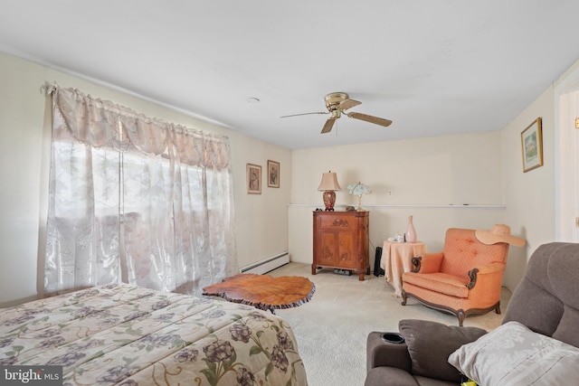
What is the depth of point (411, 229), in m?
3.706
